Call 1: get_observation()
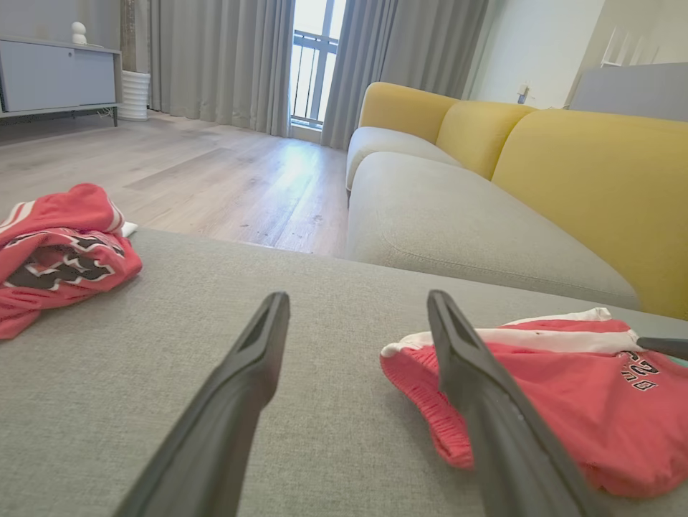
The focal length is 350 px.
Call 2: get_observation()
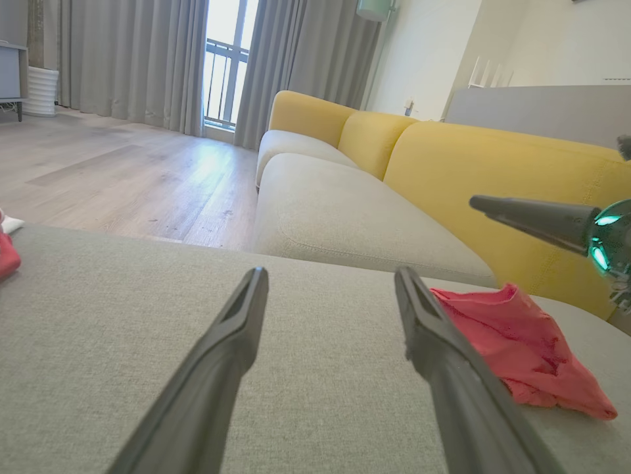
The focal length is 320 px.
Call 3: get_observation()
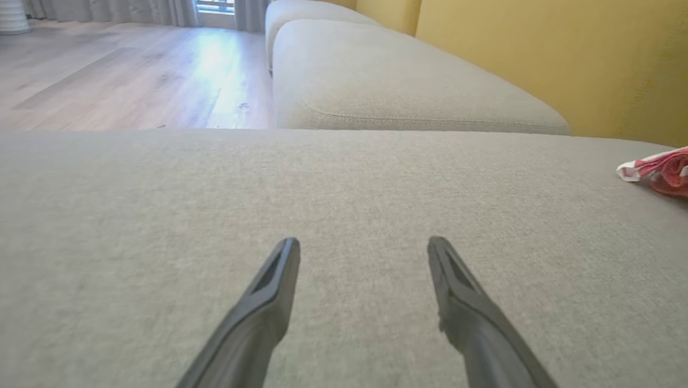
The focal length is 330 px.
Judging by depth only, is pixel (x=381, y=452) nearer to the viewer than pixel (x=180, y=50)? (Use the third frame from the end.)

Yep.

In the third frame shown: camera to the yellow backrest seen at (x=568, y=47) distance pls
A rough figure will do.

Looks like 0.70m.

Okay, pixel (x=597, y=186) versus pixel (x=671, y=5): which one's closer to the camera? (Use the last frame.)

Closer: pixel (x=597, y=186)

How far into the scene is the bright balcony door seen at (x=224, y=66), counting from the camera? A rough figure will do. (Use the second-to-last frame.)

That's 3.49m.

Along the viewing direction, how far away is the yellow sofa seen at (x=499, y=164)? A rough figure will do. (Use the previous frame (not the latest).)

About 0.90m from the camera.

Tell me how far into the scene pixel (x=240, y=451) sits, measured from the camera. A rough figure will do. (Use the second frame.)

Close to 0.19m.

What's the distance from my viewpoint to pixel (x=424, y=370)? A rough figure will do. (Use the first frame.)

Its depth is about 0.20m.

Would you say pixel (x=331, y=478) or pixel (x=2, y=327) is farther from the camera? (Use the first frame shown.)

Pixel (x=2, y=327) is deeper.

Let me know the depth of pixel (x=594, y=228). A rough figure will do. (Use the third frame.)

Roughly 0.21m.

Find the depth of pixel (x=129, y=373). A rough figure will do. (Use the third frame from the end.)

Pixel (x=129, y=373) sits about 0.22m away.

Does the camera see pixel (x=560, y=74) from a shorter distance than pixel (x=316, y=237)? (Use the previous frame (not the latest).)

Nope.

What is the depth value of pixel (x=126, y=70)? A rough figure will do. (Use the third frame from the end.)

It's 2.85m away.

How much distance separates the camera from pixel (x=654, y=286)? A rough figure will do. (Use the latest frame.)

0.17m or so.

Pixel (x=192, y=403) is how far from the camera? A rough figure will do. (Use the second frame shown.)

Pixel (x=192, y=403) sits about 0.06m away.

